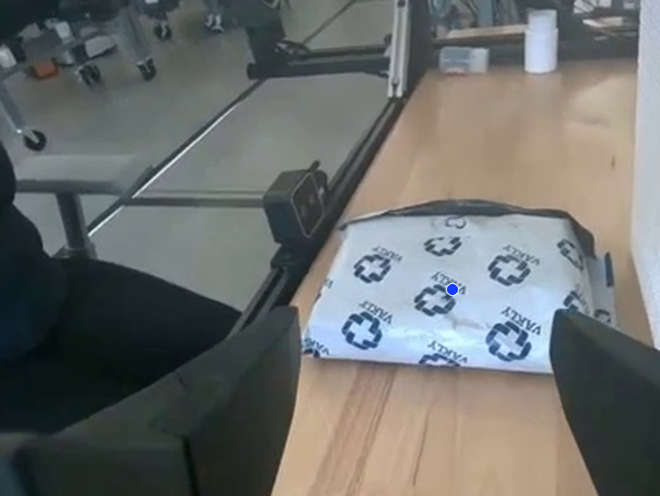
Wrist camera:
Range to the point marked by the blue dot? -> 0.313 metres
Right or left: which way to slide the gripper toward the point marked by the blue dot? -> Right
